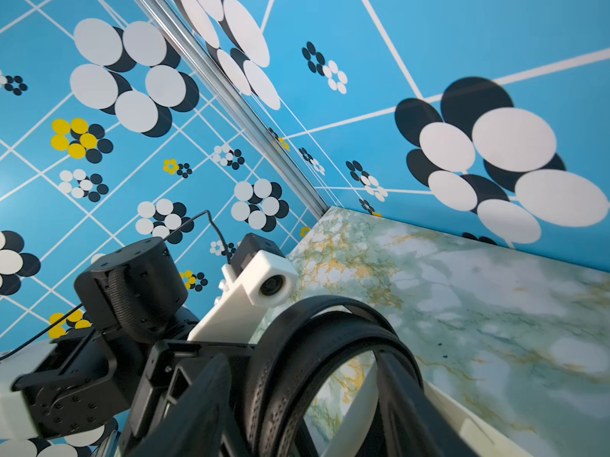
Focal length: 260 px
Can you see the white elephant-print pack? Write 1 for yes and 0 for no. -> 0
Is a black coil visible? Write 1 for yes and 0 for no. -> 1
